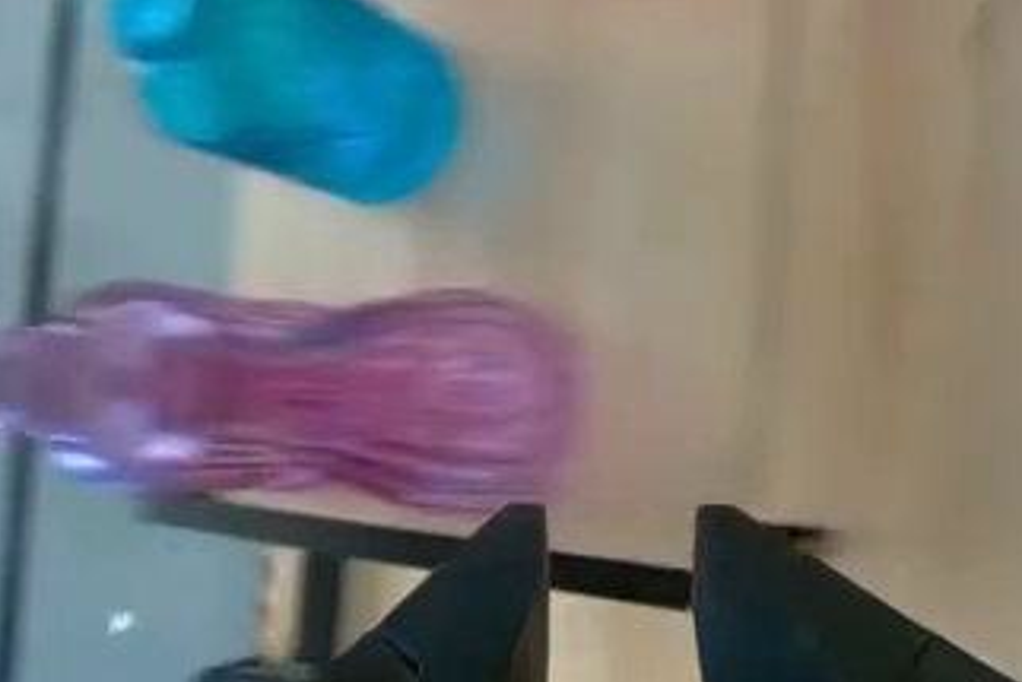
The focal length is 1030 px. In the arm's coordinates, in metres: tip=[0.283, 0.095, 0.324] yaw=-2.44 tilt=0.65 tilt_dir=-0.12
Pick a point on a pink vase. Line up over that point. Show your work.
Pink vase: pixel (192, 391)
Spot straight below the gripper: (960, 504)
Error right in the image ≈ -0.165 m
Error up in the image ≈ 0.033 m
Image right, in the arm's axes = (cos(yaw), sin(yaw)) = (cos(-2.44), sin(-2.44)) = (-0.764, -0.645)
Image up, in the arm's axes = (-sin(yaw), cos(yaw)) = (0.645, -0.764)
Move = error right · image right + error up · image up = -0.165 · (-0.764, -0.645) + 0.033 · (0.645, -0.764) = (0.147, 0.081) m
Goal = tip + move = (0.283, 0.095) + (0.147, 0.081) = (0.430, 0.176) m
Distance to move = √(0.147² + 0.081²) = 0.168 m
Already lined up (within 0.02 m)? 0.168 ≥ 0.02, so no
